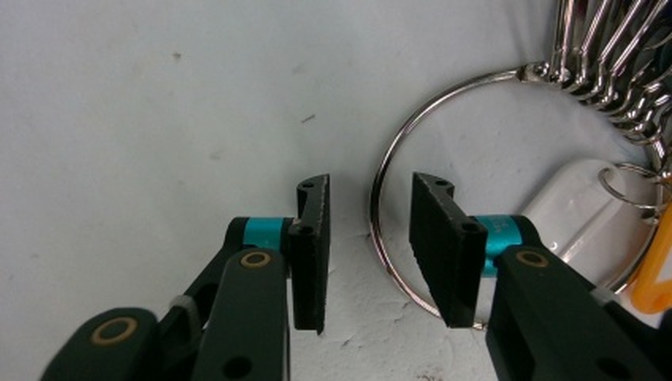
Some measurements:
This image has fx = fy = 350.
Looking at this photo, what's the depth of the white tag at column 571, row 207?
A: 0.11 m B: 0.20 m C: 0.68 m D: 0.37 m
A

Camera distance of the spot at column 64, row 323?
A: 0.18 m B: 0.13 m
B

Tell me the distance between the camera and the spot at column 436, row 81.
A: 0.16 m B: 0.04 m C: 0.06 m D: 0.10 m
D

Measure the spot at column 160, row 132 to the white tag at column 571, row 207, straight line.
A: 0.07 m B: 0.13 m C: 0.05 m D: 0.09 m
B

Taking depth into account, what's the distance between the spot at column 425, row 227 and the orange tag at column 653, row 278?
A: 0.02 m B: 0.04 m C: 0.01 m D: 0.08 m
D

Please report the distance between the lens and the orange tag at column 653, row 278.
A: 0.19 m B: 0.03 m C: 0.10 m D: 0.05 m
C

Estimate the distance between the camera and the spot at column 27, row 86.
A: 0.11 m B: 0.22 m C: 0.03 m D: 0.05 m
A

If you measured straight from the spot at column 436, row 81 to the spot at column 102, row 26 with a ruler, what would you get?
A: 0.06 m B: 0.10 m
B

